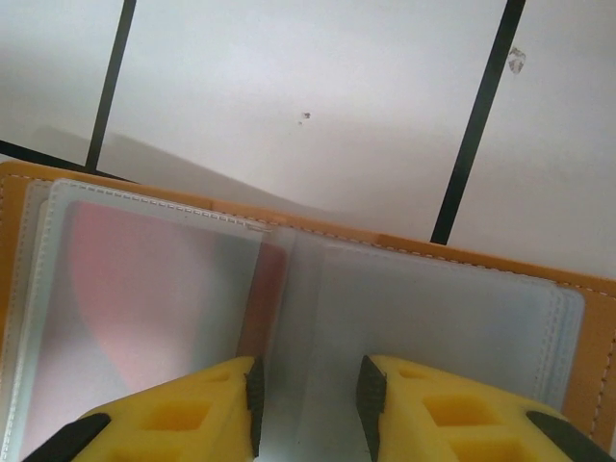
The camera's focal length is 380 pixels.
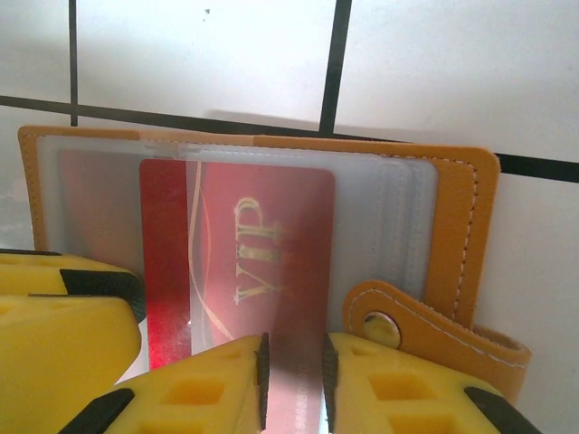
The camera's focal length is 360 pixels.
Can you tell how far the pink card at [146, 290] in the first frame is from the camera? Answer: Around 96 mm.
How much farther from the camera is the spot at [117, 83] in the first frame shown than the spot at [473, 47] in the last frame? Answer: 33 mm.
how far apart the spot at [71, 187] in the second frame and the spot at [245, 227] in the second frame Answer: Around 70 mm.
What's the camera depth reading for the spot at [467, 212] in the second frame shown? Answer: Around 73 mm.
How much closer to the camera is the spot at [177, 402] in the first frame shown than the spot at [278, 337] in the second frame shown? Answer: 24 mm.
